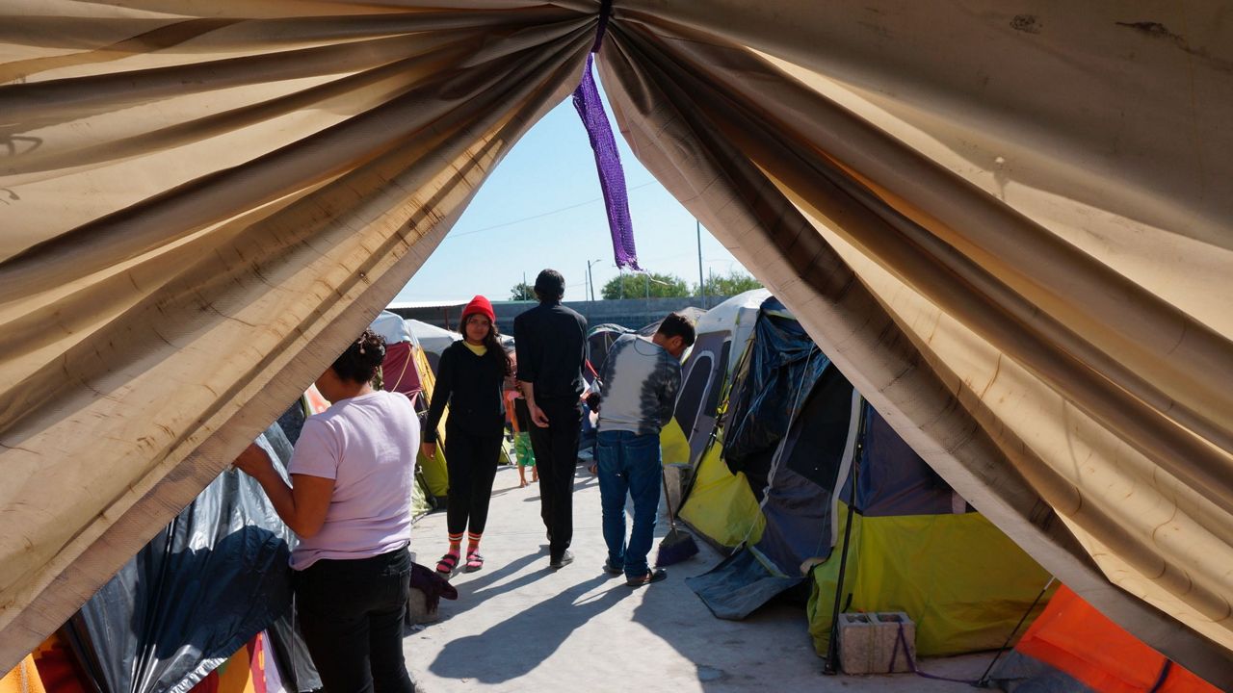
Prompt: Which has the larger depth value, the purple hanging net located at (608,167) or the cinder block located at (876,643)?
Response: The cinder block.

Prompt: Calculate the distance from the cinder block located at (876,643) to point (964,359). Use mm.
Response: 2196 millimeters.

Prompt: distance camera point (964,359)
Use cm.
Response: 228.7 centimeters.

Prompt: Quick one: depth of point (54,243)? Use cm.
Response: 196.5 centimeters.

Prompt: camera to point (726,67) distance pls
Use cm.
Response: 216.3 centimeters.

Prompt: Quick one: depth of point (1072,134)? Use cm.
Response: 208.2 centimeters.

